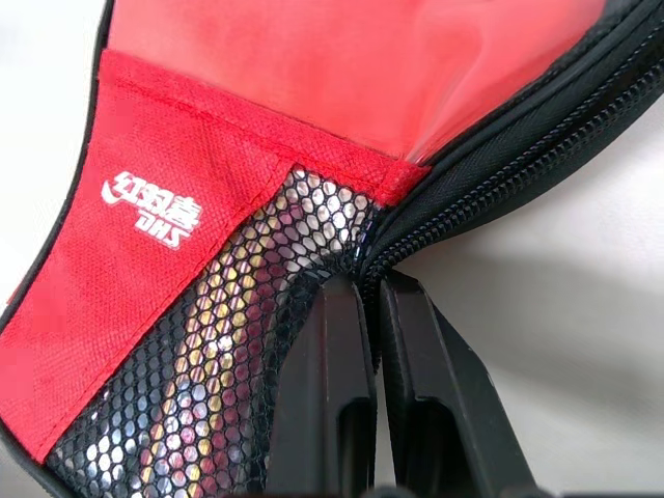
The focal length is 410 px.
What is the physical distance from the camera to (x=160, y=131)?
0.121m

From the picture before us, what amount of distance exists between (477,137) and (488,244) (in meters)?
0.031

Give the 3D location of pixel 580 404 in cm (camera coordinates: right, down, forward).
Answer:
(6.1, 3.7, 9.6)

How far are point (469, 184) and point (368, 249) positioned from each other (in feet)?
0.080

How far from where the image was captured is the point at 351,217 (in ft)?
0.299

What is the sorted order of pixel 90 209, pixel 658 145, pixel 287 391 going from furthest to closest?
1. pixel 90 209
2. pixel 658 145
3. pixel 287 391

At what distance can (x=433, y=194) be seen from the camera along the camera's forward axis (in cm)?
8.6

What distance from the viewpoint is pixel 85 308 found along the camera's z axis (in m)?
0.123

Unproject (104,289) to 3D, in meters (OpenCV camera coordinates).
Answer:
(-0.066, 0.013, 0.122)

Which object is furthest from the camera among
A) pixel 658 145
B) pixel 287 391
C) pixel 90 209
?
pixel 90 209

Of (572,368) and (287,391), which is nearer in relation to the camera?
(287,391)

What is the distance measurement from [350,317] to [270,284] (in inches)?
1.29

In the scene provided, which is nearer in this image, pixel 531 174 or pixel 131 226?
pixel 531 174

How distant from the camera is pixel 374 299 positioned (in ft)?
0.282

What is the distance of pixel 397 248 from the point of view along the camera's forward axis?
8.6 cm

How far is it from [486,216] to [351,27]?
57mm

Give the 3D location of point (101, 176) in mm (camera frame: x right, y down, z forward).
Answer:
(-70, -22, 127)

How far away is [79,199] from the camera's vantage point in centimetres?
13.0

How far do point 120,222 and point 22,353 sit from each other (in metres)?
0.054

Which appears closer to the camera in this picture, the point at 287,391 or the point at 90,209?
the point at 287,391

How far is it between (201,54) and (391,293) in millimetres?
90

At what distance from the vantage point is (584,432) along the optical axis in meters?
0.096

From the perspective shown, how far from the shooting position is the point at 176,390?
0.102 meters
